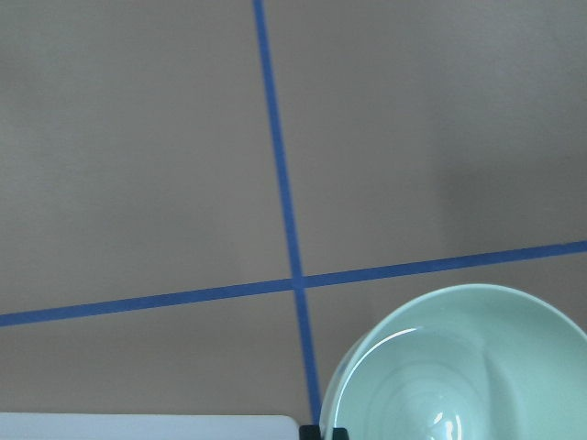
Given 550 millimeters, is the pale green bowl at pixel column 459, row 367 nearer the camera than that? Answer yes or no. Yes
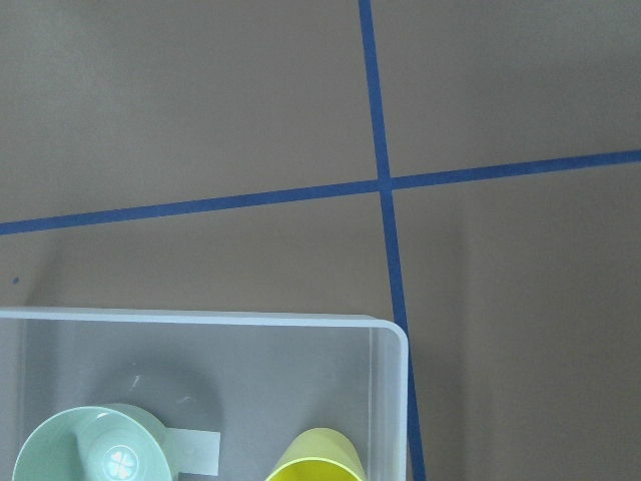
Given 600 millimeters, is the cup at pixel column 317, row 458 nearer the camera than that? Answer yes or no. Yes
